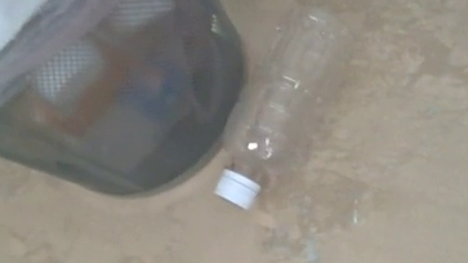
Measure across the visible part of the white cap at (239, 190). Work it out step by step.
Physical size ≈ 3.1 cm
Edge pixels: (219, 180), (256, 199)
Size in the image = sqrt((256 - 219)^2 + (199 - 180)^2) = 42 px
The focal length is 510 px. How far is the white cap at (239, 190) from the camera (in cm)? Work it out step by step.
Depth = focal length * physical size / size in the image = 510 * 3.1 / 42 = 37.6 cm
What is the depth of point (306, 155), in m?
0.41
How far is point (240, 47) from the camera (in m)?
0.46
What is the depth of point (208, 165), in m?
0.44
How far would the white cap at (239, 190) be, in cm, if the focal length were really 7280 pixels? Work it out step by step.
Depth = focal length * physical size / size in the image = 7280 * 3.1 / 42 = 537.3 cm
